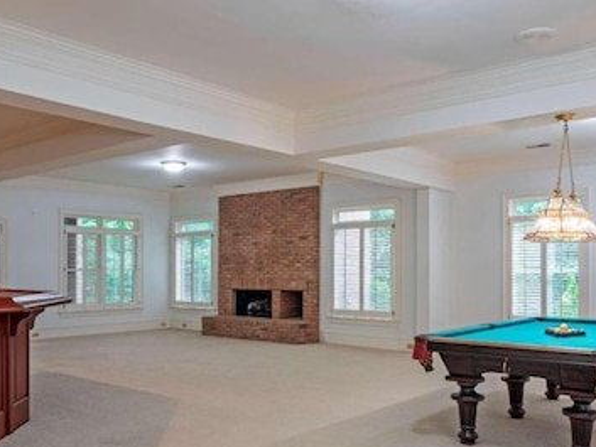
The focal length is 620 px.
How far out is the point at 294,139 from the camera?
6565 mm

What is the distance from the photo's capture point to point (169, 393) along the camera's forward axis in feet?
19.4

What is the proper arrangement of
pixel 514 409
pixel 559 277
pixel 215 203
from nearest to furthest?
pixel 514 409
pixel 559 277
pixel 215 203

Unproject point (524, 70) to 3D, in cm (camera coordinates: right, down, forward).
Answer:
(176, -119, 495)

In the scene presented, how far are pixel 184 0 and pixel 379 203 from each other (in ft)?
20.5

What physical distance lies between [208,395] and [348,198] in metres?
4.95

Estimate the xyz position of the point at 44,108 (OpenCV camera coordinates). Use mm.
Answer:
(-1880, -843, 4723)

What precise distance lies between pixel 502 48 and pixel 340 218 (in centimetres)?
579

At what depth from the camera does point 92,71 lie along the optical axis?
4.75m

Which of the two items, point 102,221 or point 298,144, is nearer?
point 298,144

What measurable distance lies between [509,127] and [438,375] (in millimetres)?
2999

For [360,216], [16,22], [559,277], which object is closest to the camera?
[16,22]

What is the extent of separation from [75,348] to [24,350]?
449cm

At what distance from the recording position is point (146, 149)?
6.24 m

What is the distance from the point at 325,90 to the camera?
18.6 ft

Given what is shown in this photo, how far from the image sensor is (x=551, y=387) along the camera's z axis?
569 cm

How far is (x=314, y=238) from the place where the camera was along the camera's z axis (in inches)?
412

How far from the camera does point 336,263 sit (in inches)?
401

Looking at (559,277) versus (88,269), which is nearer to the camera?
(559,277)

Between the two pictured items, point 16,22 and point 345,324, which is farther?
point 345,324

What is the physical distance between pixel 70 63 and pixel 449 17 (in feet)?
8.75

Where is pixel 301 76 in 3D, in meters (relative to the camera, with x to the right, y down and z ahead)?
(0.03, -1.21, 5.27)

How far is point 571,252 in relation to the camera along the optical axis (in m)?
8.16
